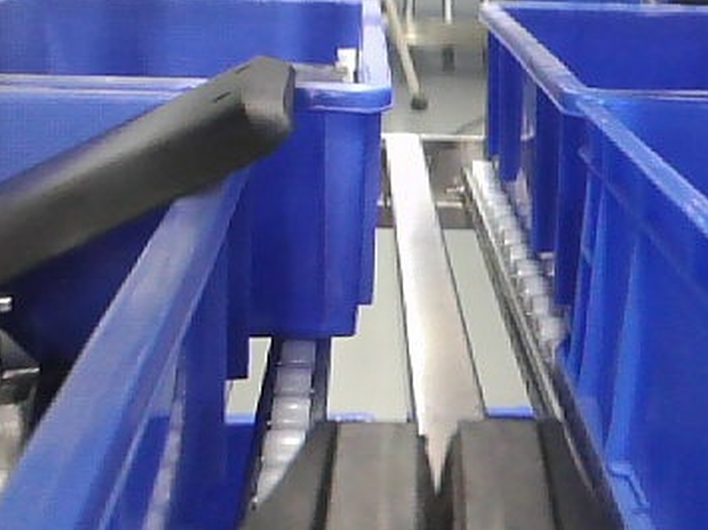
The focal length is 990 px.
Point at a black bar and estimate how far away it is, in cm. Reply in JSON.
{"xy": [62, 188], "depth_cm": 41.1}
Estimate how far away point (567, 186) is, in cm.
62.0
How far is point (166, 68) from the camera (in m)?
0.919
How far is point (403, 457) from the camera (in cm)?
10.5
